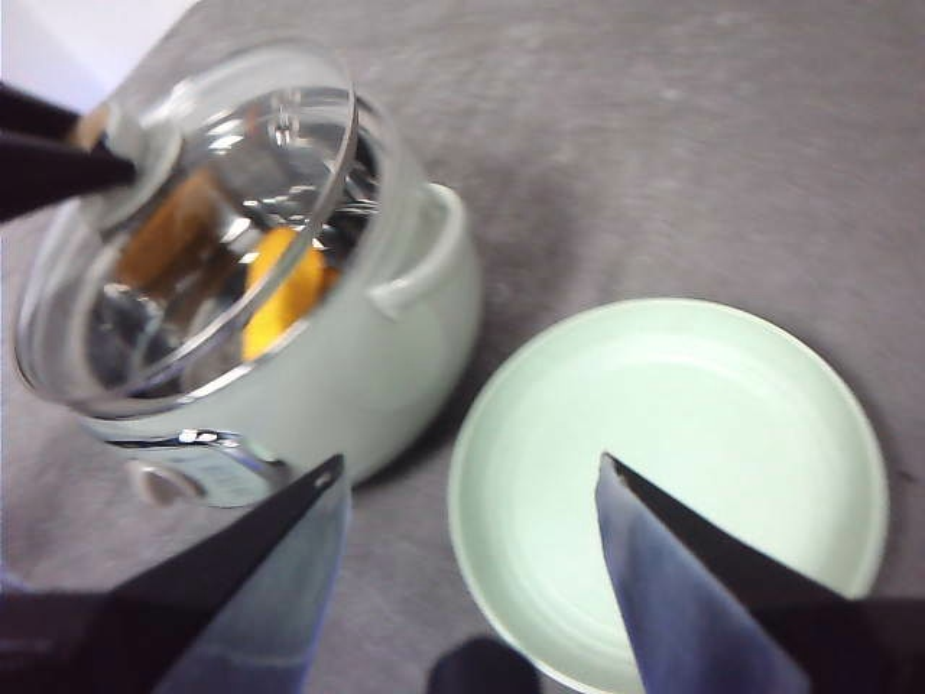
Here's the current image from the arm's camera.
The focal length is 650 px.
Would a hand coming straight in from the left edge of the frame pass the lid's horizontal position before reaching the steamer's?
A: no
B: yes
B
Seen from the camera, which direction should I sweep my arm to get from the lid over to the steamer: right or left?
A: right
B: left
A
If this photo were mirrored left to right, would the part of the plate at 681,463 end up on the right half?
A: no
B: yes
A
